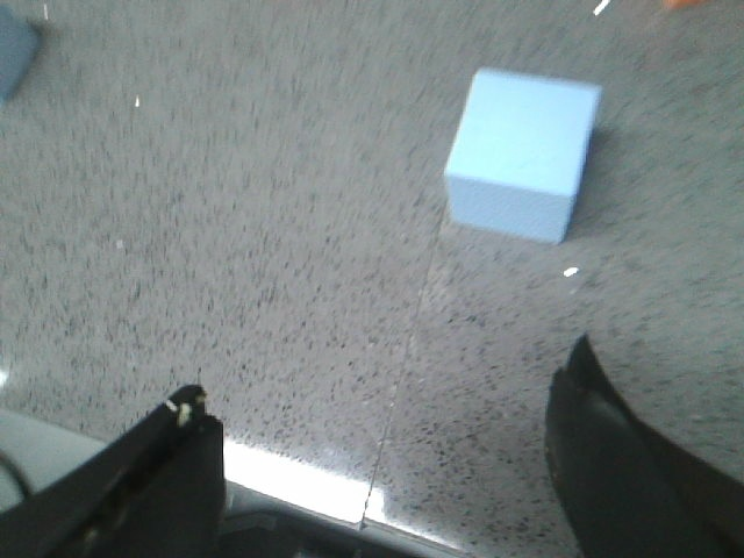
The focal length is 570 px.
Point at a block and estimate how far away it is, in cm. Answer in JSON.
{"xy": [517, 156], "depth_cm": 27.4}
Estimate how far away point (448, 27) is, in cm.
38.3
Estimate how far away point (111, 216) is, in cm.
37.4
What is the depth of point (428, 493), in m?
0.28
